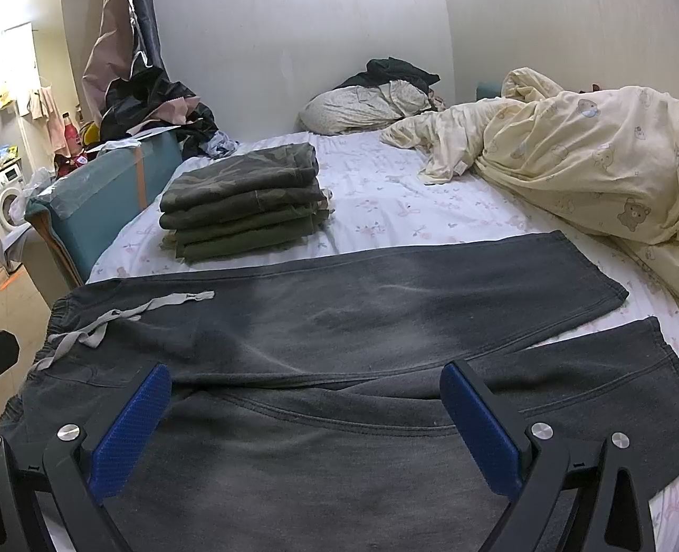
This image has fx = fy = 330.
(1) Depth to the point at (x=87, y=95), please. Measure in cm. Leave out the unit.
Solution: 86.9
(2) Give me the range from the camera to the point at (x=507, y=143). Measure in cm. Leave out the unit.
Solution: 62.3
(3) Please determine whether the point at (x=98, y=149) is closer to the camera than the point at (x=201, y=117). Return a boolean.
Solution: True
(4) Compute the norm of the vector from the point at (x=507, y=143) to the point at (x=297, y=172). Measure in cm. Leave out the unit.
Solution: 48.0
